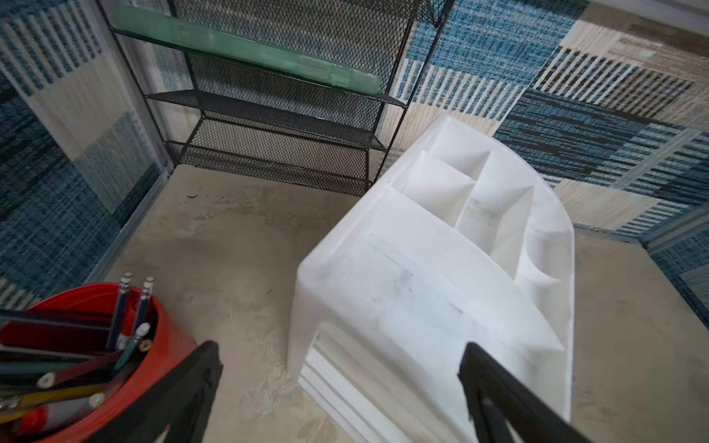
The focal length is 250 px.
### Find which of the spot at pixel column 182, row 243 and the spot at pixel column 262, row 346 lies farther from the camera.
the spot at pixel column 182, row 243

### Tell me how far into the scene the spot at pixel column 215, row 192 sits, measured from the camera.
around 46.9 cm

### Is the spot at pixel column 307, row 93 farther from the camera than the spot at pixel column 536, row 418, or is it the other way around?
the spot at pixel column 307, row 93

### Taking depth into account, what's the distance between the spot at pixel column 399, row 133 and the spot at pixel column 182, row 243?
around 41.8 cm

